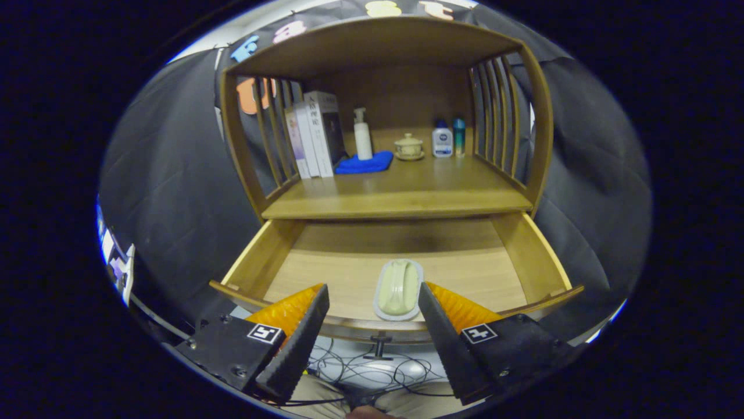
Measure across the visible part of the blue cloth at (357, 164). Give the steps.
True span ≈ 15.2 cm
Opposite edges: (337, 167), (391, 159)
Apparent span = sqrt((391 - 337)^2 + (167 - 159)^2) = 55 px
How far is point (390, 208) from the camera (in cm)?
29.9
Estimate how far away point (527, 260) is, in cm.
22.8
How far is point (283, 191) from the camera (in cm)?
42.1
